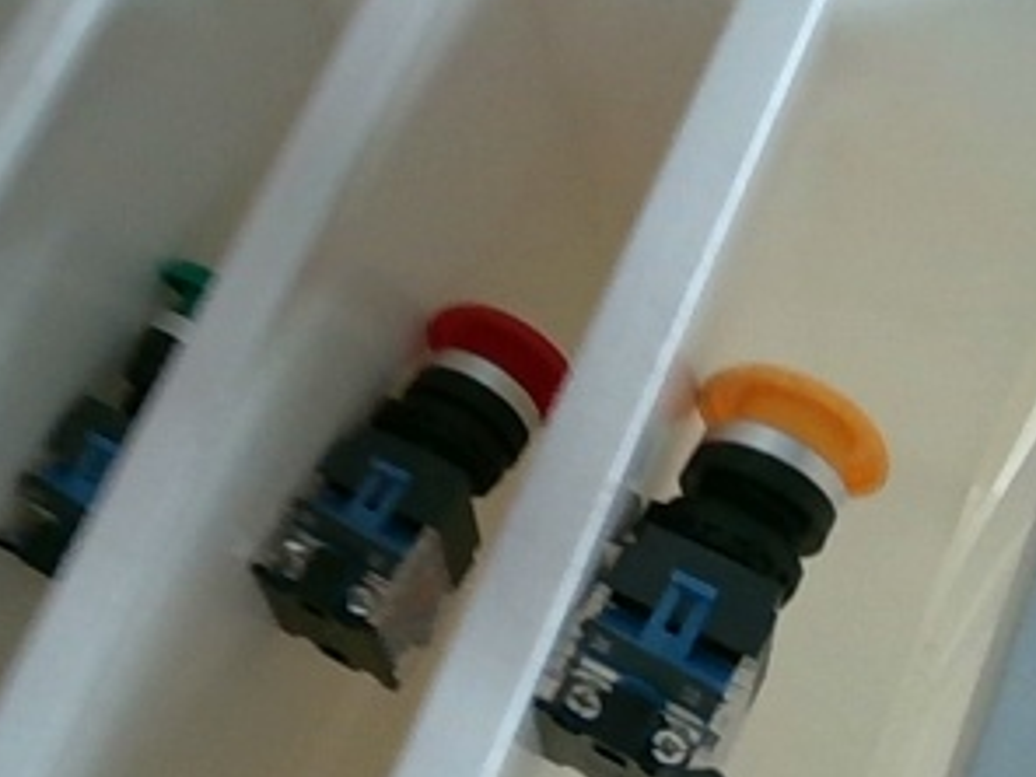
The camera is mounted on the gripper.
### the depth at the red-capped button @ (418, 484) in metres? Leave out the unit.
0.231

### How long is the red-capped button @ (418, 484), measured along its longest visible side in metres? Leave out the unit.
0.069

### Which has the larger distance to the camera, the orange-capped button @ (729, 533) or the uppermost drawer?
uppermost drawer

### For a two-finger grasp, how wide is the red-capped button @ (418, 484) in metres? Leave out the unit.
0.028

